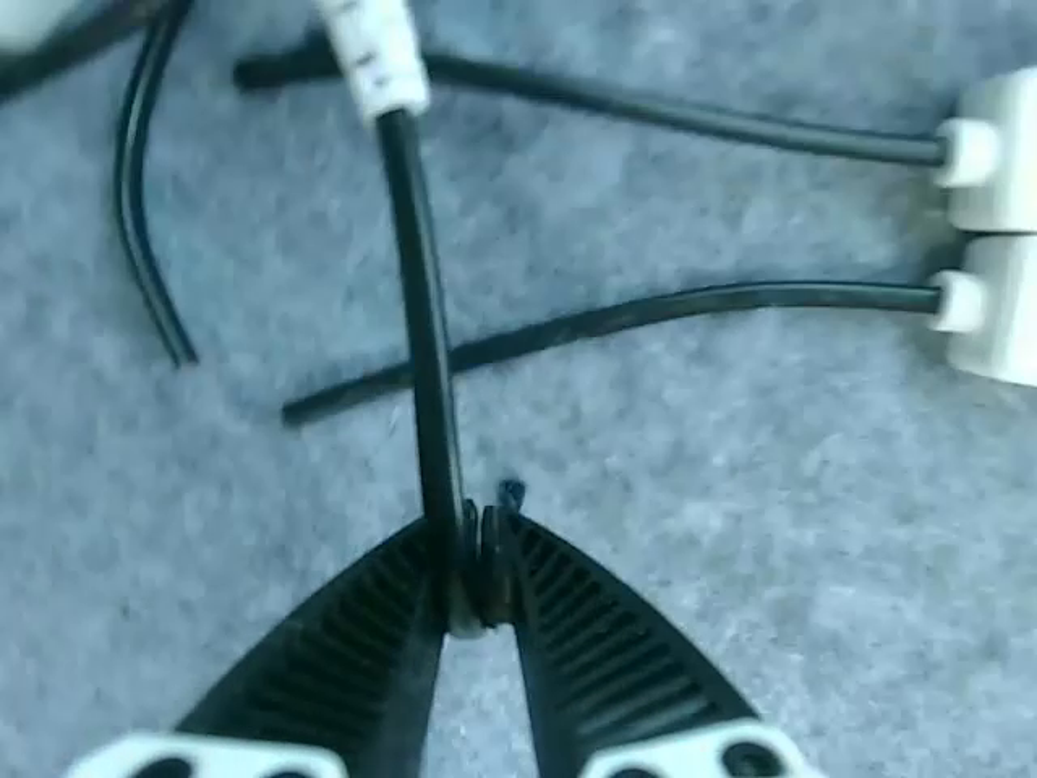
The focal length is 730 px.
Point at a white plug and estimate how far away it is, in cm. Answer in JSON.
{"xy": [989, 303], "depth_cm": 14.1}
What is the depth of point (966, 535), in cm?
16.0
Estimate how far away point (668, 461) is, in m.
0.151
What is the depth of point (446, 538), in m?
0.111
